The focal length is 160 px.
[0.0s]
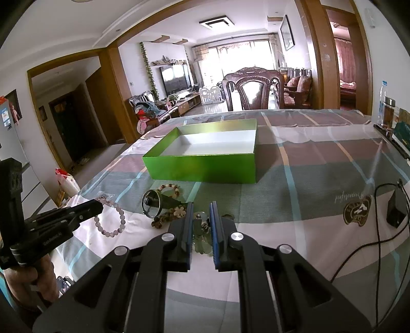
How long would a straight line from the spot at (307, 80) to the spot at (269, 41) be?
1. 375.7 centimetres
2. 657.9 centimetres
1

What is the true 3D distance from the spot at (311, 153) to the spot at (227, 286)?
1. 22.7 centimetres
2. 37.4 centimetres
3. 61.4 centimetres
2

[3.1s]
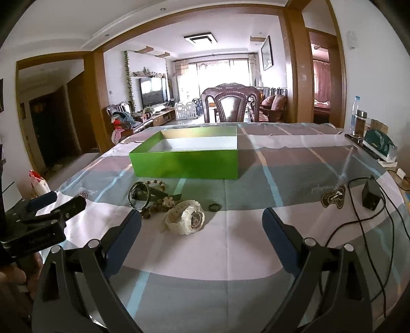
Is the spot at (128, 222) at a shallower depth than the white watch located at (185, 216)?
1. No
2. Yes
2

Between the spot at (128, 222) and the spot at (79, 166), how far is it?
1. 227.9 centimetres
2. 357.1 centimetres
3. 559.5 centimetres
2

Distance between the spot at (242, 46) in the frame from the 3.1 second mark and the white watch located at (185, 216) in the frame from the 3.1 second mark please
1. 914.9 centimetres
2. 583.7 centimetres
2

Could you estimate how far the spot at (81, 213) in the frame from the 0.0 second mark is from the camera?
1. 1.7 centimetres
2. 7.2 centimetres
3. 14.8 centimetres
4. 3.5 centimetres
3

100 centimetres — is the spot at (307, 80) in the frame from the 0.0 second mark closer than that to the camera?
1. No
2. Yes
1

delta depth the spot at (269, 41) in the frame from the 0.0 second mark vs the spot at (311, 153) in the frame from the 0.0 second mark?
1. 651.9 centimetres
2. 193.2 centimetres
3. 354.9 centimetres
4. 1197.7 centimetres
3

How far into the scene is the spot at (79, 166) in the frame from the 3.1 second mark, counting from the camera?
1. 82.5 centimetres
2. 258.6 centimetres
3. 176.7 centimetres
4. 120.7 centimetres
2

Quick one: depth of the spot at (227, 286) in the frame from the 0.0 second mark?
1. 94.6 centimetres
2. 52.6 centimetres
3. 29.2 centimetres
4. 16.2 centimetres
4

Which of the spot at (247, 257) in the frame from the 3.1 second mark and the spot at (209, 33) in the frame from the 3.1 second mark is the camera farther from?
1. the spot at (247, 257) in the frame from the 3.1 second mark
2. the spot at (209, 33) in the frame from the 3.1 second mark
2

